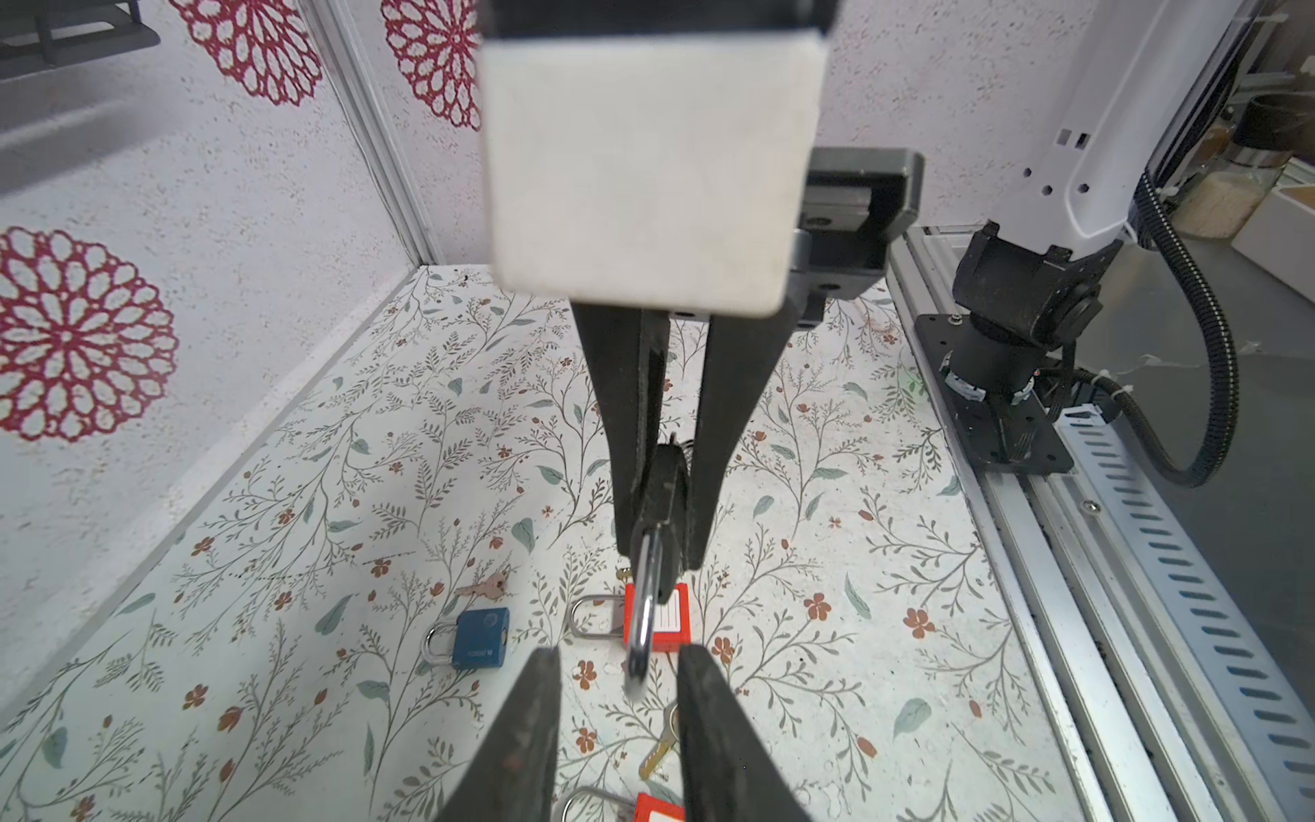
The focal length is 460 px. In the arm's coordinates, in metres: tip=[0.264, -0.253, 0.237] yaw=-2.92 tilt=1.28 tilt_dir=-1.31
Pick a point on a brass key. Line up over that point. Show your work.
Brass key: at (654, 761)
Going straight down, the gripper lands: below the picture
Gap right in the picture ≈ -0.011 m
Gap up in the picture ≈ 0.029 m
Picture right, in the arm's axes = (cos(yaw), sin(yaw)) = (cos(-2.92), sin(-2.92)) = (-0.976, -0.220)
Picture up, in the arm's axes = (-sin(yaw), cos(yaw)) = (0.220, -0.976)
Move = gap right * picture right + gap up * picture up = -0.011 * (-0.976, -0.220) + 0.029 * (0.220, -0.976) = (0.017, -0.026) m
Goal = tip + move = (0.264, -0.253) + (0.017, -0.026) = (0.281, -0.279) m
Length of the move = sqrt(0.017^2 + (-0.026)^2) = 0.031 m
Lined up to begin with (within 0.02 m)? 0.031 >= 0.02, so no
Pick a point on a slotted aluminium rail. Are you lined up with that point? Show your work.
Slotted aluminium rail: at (1139, 569)
Going straight down, the gripper lands: below the picture
Gap right in the picture ≈ 0.329 m
Gap up in the picture ≈ 0.118 m
Picture right, in the arm's axes = (cos(yaw), sin(yaw)) = (cos(-2.92), sin(-2.92)) = (-0.976, -0.220)
Picture up, in the arm's axes = (-sin(yaw), cos(yaw)) = (0.220, -0.976)
Move = gap right * picture right + gap up * picture up = 0.329 * (-0.976, -0.220) + 0.118 * (0.220, -0.976) = (-0.295, -0.188) m
Goal = tip + move = (0.264, -0.253) + (-0.295, -0.188) = (-0.031, -0.441) m
Length of the move = sqrt((-0.295)^2 + (-0.188)^2) = 0.350 m
Lined up (within 0.02 m)? 0.350 >= 0.02, so no
